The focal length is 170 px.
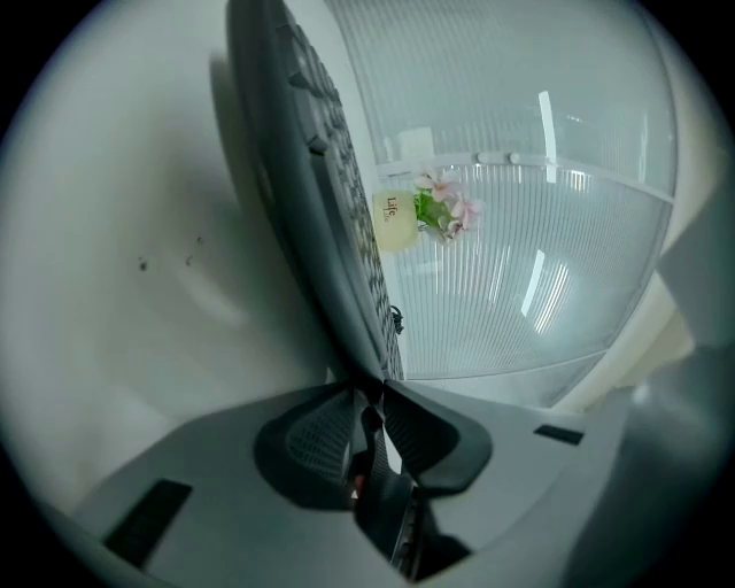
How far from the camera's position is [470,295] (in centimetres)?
61.8

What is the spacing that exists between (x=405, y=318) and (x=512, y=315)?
0.482m

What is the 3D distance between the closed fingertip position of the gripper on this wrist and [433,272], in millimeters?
552

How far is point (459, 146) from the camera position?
13.55 inches

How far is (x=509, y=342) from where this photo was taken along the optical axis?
2.363 ft

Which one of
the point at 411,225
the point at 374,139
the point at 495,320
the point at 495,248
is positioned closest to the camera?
the point at 411,225

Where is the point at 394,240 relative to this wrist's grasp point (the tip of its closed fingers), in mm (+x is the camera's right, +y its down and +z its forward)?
(43, -163, 218)

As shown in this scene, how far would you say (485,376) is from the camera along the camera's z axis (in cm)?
90.8

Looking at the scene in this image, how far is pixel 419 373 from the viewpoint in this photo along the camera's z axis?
993mm

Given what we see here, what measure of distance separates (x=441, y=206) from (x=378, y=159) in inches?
11.70

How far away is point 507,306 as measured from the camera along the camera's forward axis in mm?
608

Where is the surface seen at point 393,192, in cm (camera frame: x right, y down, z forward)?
(5.0, -20.7, 31.2)

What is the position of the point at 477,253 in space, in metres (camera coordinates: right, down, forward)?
(0.367, -0.145, 0.518)

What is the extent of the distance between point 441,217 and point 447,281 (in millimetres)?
391

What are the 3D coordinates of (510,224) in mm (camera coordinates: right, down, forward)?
(450, -228, 434)

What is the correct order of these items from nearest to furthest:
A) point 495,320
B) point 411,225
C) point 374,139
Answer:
point 411,225 → point 374,139 → point 495,320

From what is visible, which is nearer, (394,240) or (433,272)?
(394,240)

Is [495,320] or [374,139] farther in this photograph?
[495,320]

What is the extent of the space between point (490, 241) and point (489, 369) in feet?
2.617

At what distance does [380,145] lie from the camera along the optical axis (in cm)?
38.4

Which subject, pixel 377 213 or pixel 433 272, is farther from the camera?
pixel 433 272

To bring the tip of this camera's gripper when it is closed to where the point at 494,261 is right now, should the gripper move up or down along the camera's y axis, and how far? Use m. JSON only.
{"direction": "up", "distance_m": 0.175}

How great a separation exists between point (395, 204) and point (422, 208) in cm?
5.0

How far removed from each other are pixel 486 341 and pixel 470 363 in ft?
0.643

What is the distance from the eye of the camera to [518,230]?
1.428 feet

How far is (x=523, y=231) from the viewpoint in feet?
1.420
